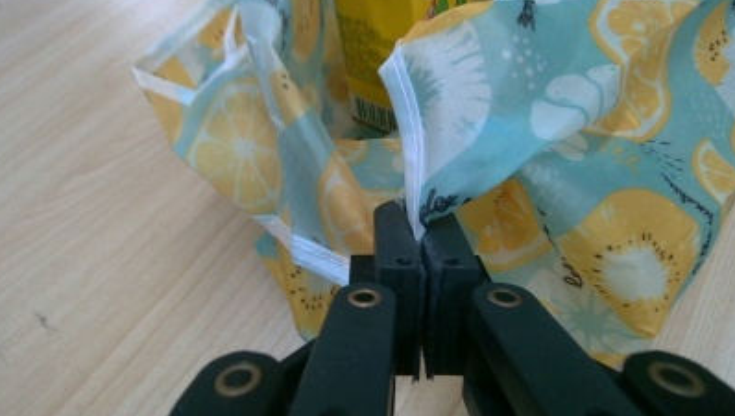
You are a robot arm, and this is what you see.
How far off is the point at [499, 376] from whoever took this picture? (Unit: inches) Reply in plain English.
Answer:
The estimated depth of the point at [499, 376] from the camera is 2.4 in.
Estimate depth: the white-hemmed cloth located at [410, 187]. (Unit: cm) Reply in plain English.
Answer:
The camera sees the white-hemmed cloth located at [410, 187] at a depth of 9.8 cm.
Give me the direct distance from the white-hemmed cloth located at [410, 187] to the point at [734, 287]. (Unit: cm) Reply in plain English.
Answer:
The estimated distance from the point at [734, 287] to the white-hemmed cloth located at [410, 187] is 17.6 cm.
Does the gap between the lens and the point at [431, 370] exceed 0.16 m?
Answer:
no
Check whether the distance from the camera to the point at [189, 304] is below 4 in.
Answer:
no
